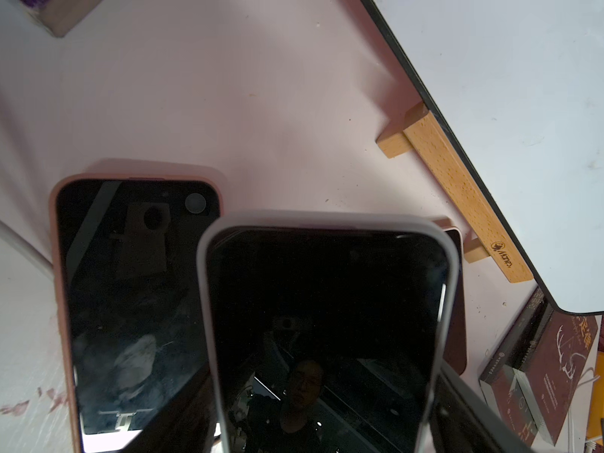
pixel 317,28 camera distance (centimeters) ... 19.3
pixel 221,172 camera distance (centimeters) ... 16.8
pixel 568,26 camera distance (centimeters) ... 12.4
pixel 225,383 camera distance (centimeters) ... 8.9
